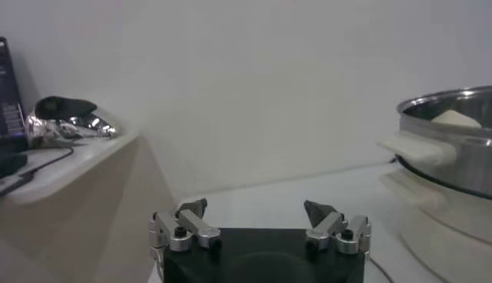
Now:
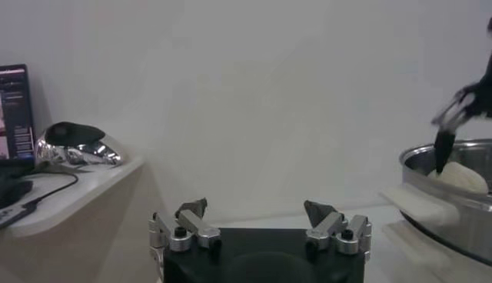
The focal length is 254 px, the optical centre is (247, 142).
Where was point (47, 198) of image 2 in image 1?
[43, 169]
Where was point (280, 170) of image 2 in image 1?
[278, 135]
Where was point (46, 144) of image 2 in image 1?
[37, 120]
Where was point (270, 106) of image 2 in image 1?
[265, 70]
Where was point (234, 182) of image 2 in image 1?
[232, 150]
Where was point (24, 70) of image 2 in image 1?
[4, 44]
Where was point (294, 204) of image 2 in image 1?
[292, 169]
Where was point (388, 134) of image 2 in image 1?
[384, 93]
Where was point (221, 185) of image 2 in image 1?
[219, 154]
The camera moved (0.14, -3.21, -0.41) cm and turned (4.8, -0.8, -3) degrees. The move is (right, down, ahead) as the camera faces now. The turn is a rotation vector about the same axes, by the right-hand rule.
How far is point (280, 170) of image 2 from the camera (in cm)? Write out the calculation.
In image 1: (278, 135)
Lens distortion: small
With the camera's turn undone = (278, 135) rotated by (-4.8, 0.8, 3) degrees = (281, 158)
Shift in y = 158 - 170 = -12 px
Pixels from centre = 158 - 142 = 16 px
Depth = (focal length · move down - pixels from centre · move ahead) / shift = (254 · (-3.21) - 16 · (-0.41)) / (-12) = (-815.34 - (-6.56)) / (-12) = -808.78 / (-12) = 67.4 cm
